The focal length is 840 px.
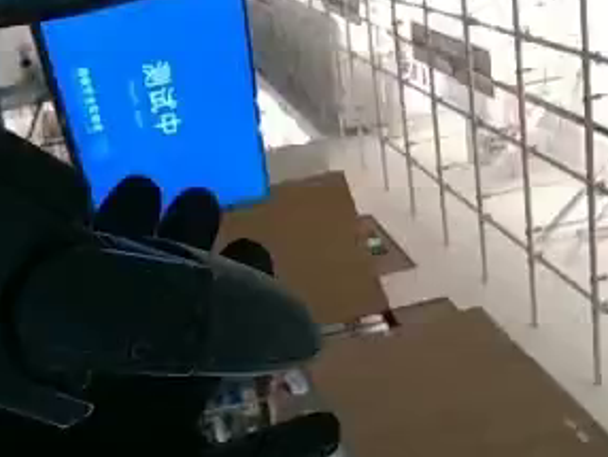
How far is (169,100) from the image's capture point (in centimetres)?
138.1

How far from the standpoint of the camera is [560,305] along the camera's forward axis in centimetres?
406.3

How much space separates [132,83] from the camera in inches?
52.65

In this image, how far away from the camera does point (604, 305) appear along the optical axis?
12.463ft

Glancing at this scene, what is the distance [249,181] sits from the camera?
60.65 inches

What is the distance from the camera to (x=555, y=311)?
4071 millimetres

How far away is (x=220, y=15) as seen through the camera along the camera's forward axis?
133.1 centimetres

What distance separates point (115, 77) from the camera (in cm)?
131.9

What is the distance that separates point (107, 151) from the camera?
139.0 centimetres
